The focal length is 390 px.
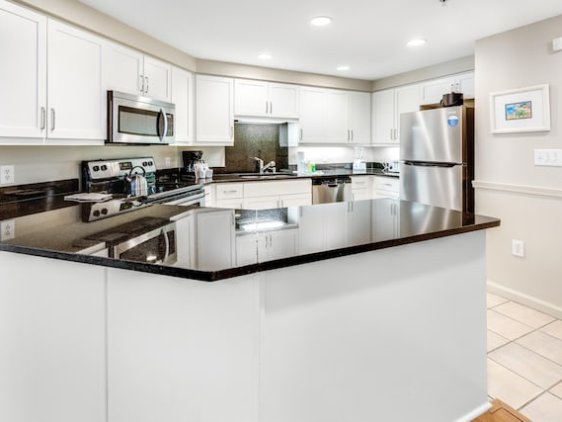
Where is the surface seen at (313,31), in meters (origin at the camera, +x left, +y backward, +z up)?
(-0.27, -3.33, 1.51)

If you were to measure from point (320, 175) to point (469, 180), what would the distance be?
5.70ft

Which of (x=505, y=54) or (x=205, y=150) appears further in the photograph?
(x=205, y=150)

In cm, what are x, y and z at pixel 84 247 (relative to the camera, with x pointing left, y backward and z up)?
(63, -124, -12)

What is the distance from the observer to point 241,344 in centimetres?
113

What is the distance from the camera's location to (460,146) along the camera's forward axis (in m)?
3.56

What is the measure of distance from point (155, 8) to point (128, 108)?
758mm

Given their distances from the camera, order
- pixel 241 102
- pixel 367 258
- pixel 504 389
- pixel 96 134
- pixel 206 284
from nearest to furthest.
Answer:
pixel 206 284, pixel 367 258, pixel 504 389, pixel 96 134, pixel 241 102

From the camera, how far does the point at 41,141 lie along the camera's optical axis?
7.79ft

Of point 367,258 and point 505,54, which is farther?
point 505,54

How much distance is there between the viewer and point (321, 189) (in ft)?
16.0

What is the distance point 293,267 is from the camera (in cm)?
120

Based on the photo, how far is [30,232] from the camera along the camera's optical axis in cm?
150

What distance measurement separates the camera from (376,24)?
316 cm

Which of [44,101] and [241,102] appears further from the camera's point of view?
[241,102]

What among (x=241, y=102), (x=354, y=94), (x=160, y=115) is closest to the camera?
(x=160, y=115)

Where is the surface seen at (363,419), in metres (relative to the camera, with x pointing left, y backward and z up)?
(-0.29, -1.39, -0.73)

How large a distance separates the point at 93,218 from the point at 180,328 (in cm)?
97

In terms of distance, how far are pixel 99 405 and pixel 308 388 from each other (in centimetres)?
67

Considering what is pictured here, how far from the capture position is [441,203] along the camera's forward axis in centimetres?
381

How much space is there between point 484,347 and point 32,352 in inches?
71.2

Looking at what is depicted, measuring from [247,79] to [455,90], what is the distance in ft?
7.55

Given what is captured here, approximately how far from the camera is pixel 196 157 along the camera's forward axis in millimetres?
4529
